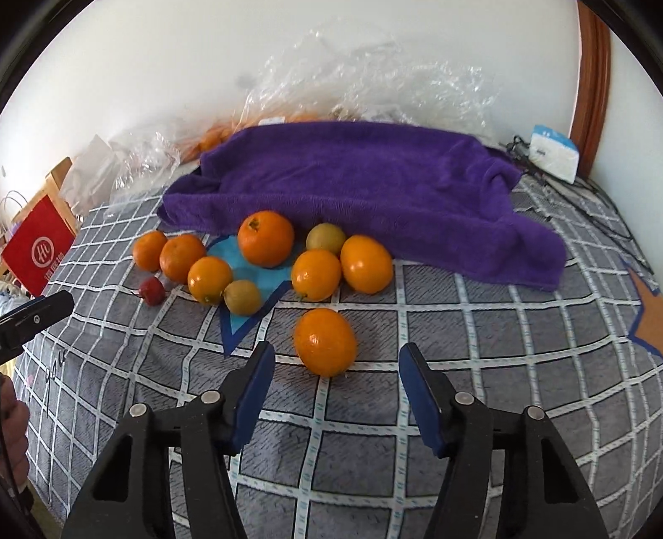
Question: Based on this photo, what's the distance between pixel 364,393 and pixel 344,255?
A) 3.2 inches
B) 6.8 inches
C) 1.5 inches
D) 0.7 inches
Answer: A

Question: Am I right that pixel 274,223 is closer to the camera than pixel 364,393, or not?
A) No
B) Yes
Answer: A

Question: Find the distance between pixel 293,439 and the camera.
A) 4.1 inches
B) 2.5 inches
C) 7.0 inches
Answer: A

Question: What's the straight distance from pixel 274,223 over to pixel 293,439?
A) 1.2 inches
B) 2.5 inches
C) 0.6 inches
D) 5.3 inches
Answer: D

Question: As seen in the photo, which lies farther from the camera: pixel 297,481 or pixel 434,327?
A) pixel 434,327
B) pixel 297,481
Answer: A

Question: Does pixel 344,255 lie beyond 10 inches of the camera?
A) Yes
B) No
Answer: B

